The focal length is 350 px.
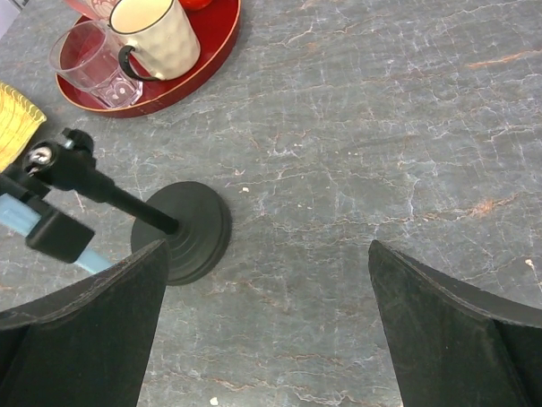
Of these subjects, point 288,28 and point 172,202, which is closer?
point 172,202

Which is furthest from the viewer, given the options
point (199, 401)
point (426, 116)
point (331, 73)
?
point (331, 73)

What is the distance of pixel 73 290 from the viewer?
0.094 meters

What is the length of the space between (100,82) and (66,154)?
0.868ft

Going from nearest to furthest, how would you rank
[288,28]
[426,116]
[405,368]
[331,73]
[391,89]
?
[405,368] → [426,116] → [391,89] → [331,73] → [288,28]

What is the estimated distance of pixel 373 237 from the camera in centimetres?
32.5

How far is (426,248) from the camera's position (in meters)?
0.308

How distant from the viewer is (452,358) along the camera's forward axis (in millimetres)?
81

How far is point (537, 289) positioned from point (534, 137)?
144mm

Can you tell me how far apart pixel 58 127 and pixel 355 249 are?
459 mm

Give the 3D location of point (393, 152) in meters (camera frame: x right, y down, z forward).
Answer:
(0.125, -0.052, 0.355)

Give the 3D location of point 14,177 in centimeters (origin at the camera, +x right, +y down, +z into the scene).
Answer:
(-14.6, -1.5, 19.9)

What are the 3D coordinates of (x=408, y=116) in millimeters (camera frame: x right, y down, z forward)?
(146, -93, 368)

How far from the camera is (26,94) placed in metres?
0.570

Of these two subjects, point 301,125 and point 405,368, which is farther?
point 301,125

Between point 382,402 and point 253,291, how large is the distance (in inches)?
5.49

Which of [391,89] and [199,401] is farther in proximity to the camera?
[391,89]

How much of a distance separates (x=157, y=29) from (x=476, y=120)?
0.367 meters

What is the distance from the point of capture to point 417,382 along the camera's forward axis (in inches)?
3.97

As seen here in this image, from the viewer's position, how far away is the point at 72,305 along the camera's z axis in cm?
8.3

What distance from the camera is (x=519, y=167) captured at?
1.038 ft

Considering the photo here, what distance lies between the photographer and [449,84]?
0.371m

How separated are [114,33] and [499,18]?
450 millimetres
